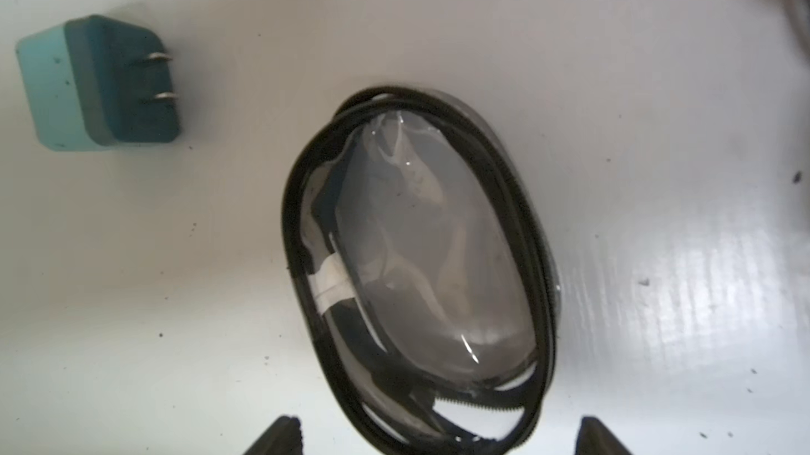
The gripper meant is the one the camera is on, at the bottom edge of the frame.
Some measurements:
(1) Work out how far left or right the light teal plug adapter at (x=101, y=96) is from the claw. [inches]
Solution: left: 4.6 in
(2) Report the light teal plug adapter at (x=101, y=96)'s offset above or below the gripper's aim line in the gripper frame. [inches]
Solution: up: 2.7 in
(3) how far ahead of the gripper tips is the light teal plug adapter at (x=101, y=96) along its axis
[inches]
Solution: 2.8 in
